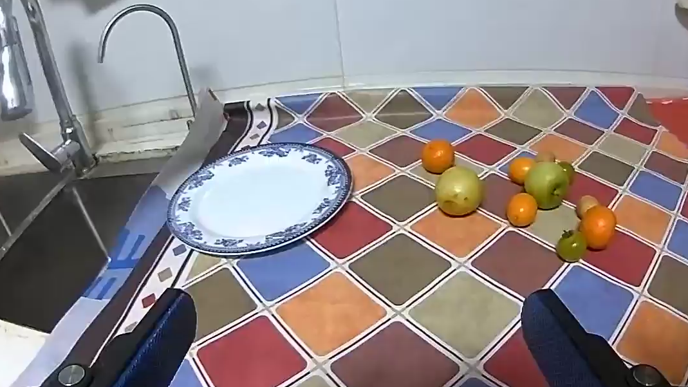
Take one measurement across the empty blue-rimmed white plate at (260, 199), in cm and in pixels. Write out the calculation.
Real size ≈ 21.6 cm
Opposite edges: (170, 230), (348, 168)
Size in pixels = √((348 − 170)² + (230 − 168)²) = 188 px
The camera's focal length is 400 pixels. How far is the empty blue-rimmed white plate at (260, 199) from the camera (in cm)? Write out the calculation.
Distance = focal length × real size ÷ size in pixels = 400 × 21.6 ÷ 188 = 46.0 cm
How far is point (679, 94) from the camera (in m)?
0.579
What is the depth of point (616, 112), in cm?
56.1
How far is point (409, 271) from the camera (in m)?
0.339
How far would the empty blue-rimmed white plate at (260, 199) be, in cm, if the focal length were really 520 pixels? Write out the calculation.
Distance = focal length × real size ÷ size in pixels = 520 × 21.6 ÷ 188 = 59.7 cm
